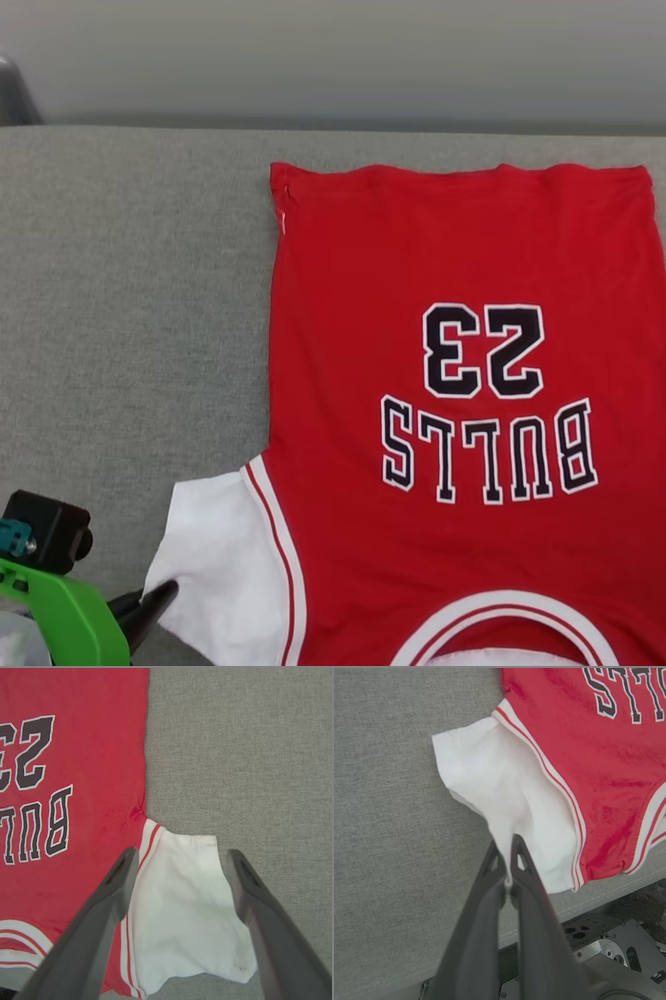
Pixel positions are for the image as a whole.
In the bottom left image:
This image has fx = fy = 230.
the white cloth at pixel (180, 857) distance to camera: 19 cm.
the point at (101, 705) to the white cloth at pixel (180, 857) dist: 18 cm.
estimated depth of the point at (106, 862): 21 cm.
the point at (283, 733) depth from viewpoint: 19 cm.
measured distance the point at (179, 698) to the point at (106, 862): 17 cm.
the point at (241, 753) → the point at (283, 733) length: 4 cm.
